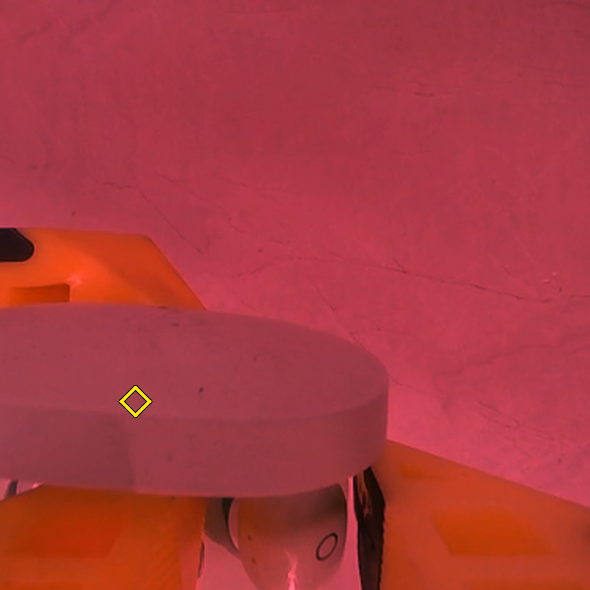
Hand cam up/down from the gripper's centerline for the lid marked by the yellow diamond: up
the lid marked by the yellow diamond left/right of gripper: left
